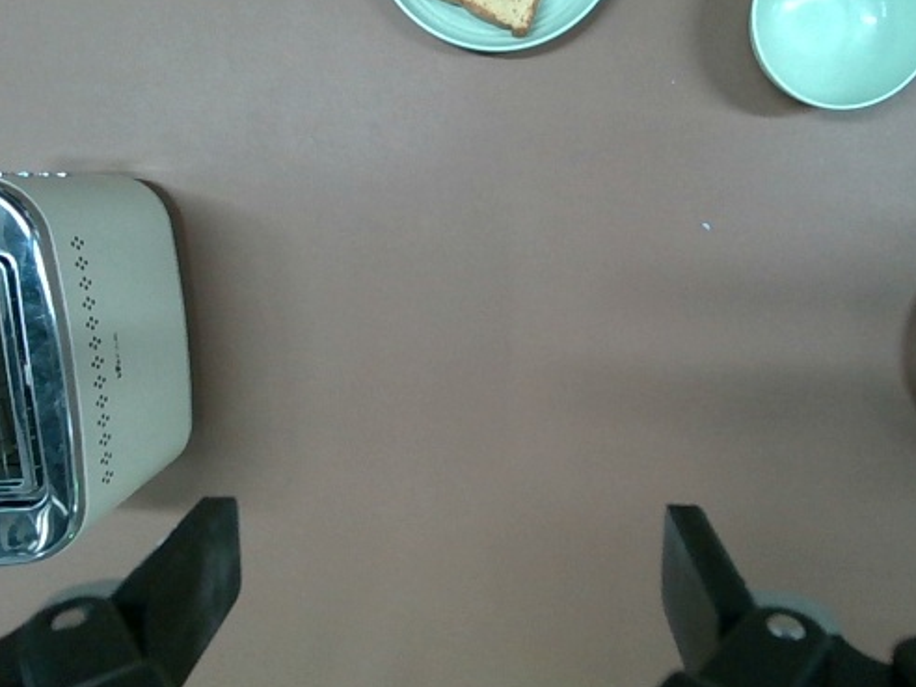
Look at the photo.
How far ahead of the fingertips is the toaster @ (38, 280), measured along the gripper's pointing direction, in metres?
0.275
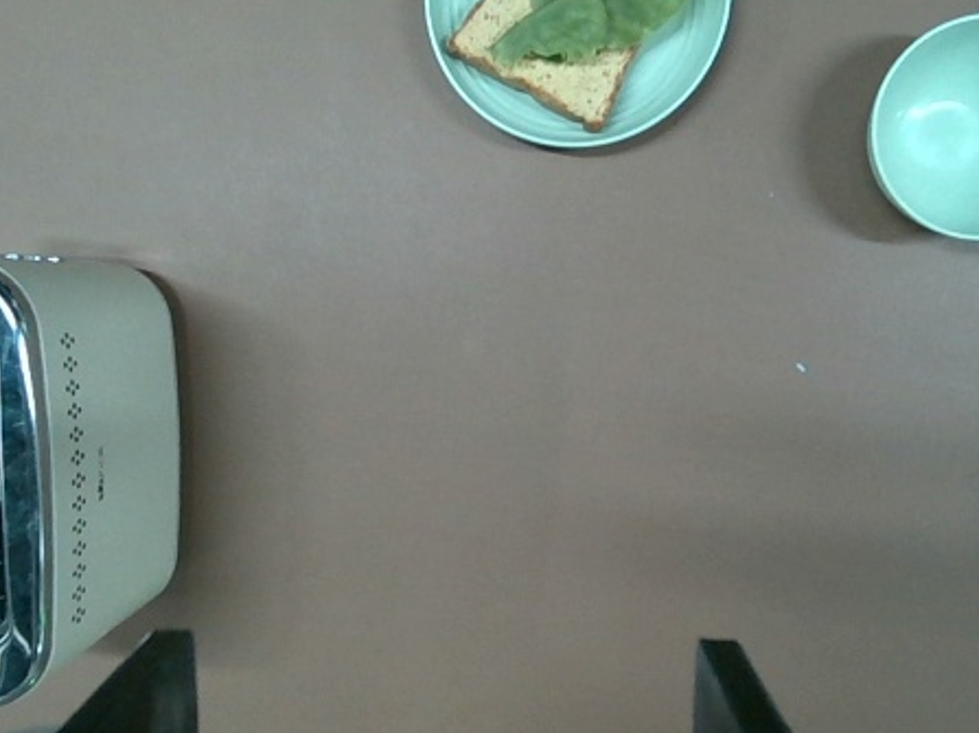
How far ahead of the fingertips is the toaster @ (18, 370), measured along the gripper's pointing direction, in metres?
0.283
